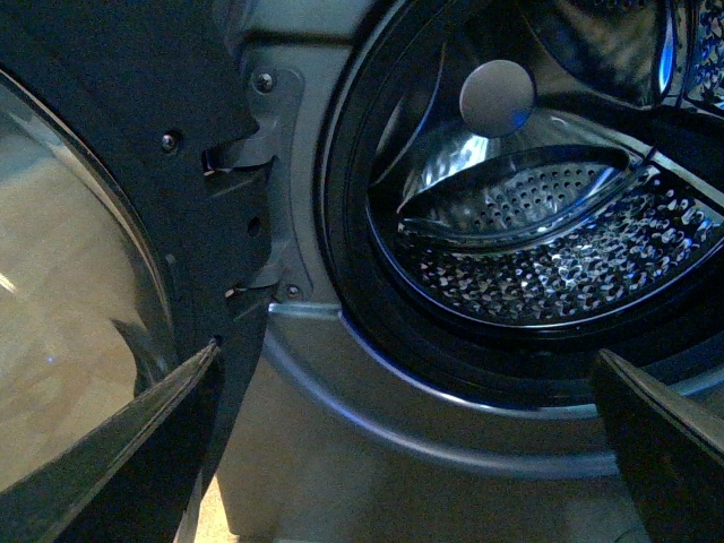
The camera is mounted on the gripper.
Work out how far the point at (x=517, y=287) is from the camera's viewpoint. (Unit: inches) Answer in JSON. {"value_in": 24.4}
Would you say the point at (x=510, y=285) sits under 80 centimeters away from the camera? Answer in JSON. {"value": true}
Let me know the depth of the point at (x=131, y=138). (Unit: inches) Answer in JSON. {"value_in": 7.1}
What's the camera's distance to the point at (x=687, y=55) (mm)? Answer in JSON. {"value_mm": 597}
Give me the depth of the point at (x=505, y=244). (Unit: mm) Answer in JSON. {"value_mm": 721}
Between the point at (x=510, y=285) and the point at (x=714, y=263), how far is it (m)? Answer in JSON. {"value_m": 0.244}
